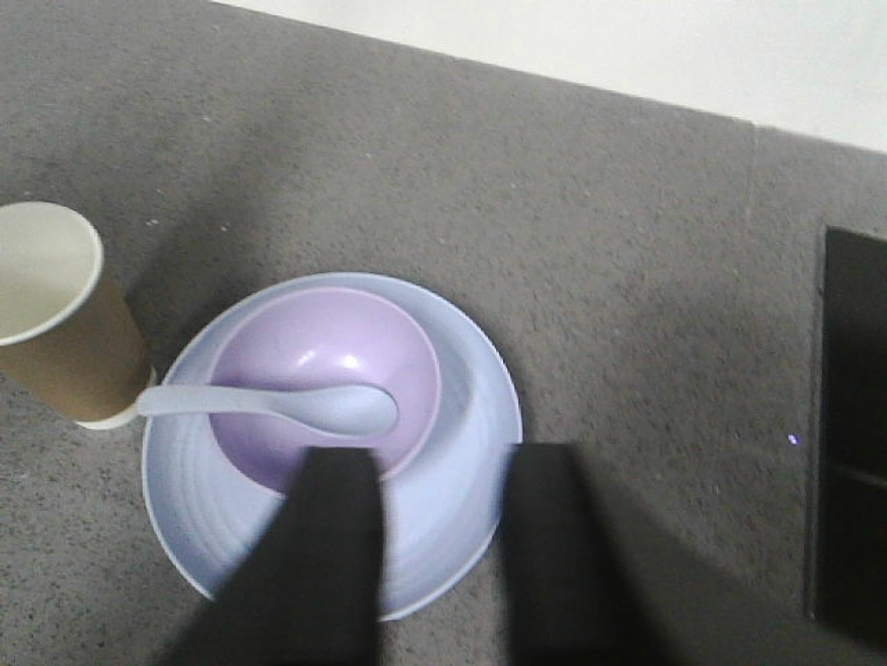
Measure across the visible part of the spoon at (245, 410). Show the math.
Real size ≈ 14.6 cm
Edge pixels: (139, 410), (397, 410)
Size in the image = 397 − 139 = 258 px
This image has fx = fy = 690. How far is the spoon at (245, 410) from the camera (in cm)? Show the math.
Distance from the camera = focal length × real size / size in the image = 690 × 14.6 / 258 = 39.0 cm
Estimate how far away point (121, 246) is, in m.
0.512
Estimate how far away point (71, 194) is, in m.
0.539
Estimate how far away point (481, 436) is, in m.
0.420
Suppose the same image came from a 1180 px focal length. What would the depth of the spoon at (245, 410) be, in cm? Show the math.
Distance from the camera = focal length × real size / size in the image = 1180 × 14.6 / 258 = 66.8 cm
